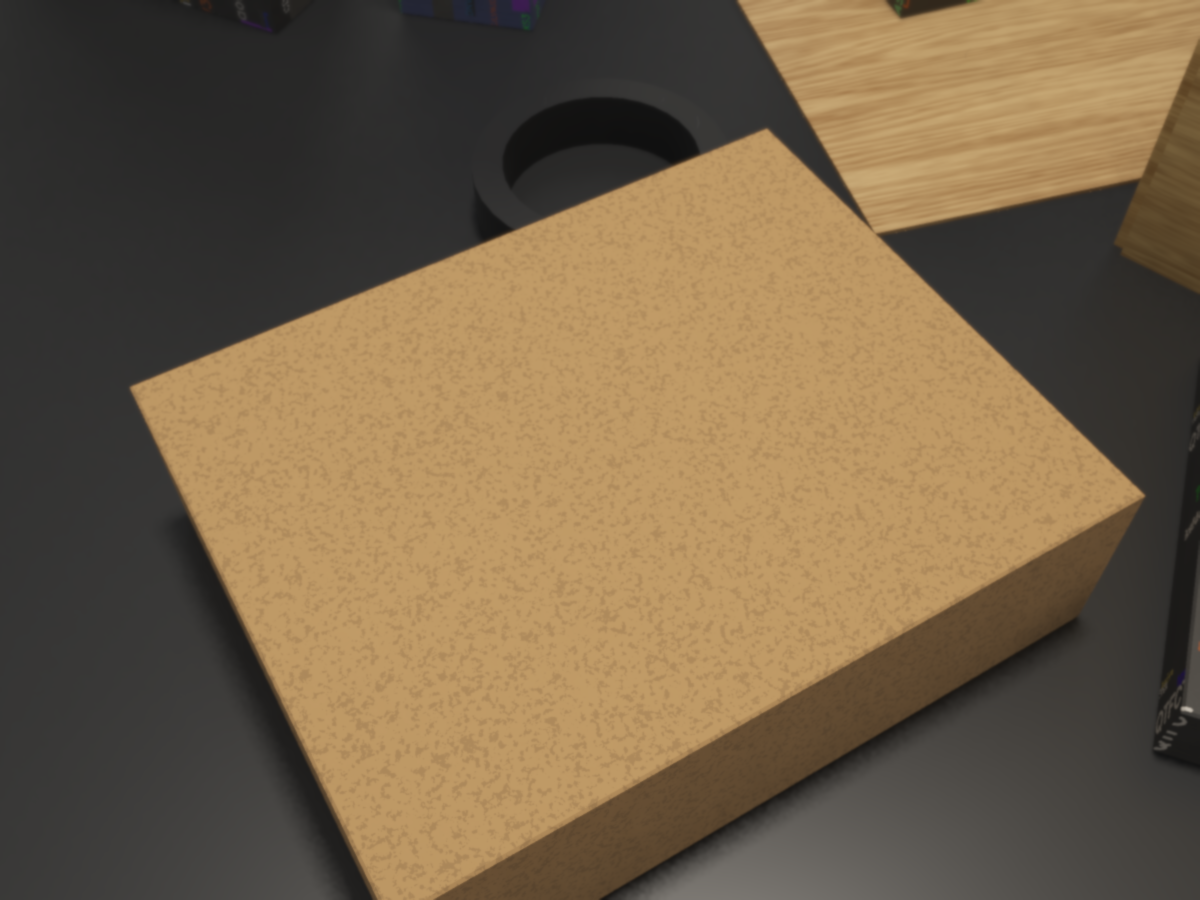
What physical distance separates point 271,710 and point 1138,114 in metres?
0.421

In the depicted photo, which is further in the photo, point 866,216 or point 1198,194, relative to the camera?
point 866,216

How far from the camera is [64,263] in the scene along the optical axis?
1.660ft

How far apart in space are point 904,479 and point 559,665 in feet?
0.357

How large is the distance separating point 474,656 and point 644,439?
8.1 cm

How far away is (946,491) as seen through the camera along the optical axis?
0.357 meters

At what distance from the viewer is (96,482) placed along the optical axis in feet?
1.453

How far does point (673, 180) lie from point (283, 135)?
20.0 cm

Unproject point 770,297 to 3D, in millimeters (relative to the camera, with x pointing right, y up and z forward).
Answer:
(52, 46, 402)

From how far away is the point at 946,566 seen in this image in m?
0.343

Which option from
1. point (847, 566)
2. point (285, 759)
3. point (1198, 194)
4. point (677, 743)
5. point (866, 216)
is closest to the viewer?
point (677, 743)

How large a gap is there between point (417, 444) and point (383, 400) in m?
0.019

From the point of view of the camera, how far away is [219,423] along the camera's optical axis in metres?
0.374

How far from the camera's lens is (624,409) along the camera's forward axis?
1.232 ft

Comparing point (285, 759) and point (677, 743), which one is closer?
point (677, 743)

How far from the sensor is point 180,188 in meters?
0.531

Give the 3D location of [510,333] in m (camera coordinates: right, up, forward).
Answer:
(-0.027, 0.035, 0.394)

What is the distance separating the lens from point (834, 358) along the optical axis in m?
0.387

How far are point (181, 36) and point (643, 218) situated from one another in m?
0.286

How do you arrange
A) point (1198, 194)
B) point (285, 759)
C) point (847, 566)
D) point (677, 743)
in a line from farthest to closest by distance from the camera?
point (1198, 194) > point (285, 759) > point (847, 566) > point (677, 743)

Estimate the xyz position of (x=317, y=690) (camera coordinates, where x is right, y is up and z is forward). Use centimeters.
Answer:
(-6.9, -5.9, 32.3)

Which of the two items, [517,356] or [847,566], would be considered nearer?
[847,566]

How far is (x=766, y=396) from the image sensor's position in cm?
37.8
